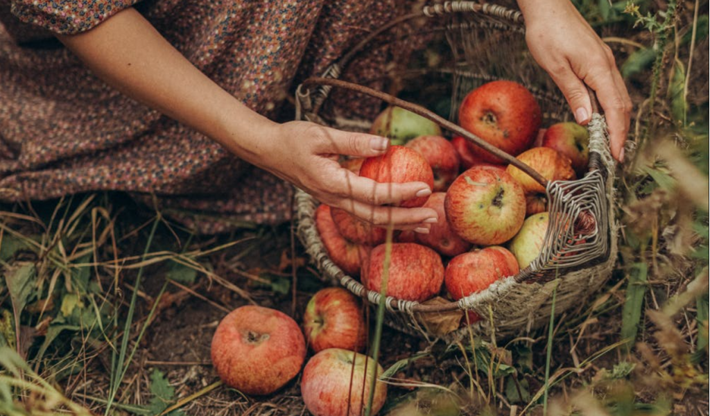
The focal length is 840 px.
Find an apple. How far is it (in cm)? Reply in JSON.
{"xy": [257, 349], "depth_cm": 76.0}
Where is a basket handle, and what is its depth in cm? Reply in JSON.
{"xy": [430, 117], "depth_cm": 67.5}
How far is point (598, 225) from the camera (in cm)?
66.5
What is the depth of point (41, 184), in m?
0.90
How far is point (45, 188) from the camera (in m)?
0.90
